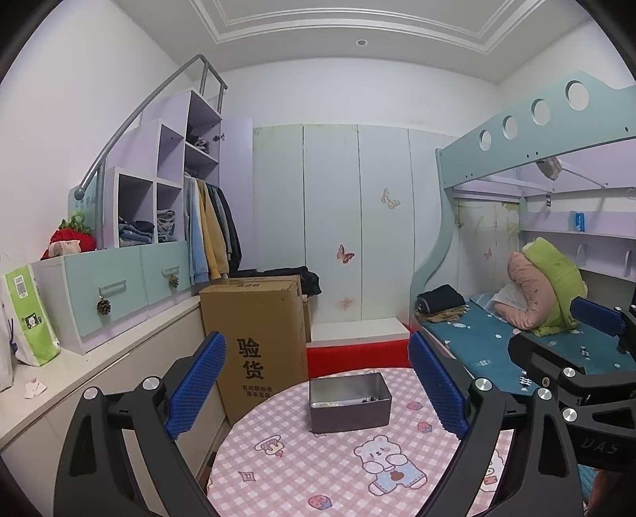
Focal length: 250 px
distance camera the point at x=198, y=278
[feet] Answer: The camera is separated from the point at x=198, y=278 by 3.8 feet.
Which is nearer to the camera, would you say: the point at x=261, y=286 or the point at x=301, y=308? Answer: Of the point at x=301, y=308 and the point at x=261, y=286, the one nearer the lens is the point at x=261, y=286.
The point at x=302, y=86 is how far from the camera (feet)? Answer: The range from the camera to the point at x=302, y=86 is 5.2 feet.
Camera distance of the point at x=258, y=71 (feet)? Answer: The z-distance from the camera to the point at x=258, y=71 is 5.1 feet.
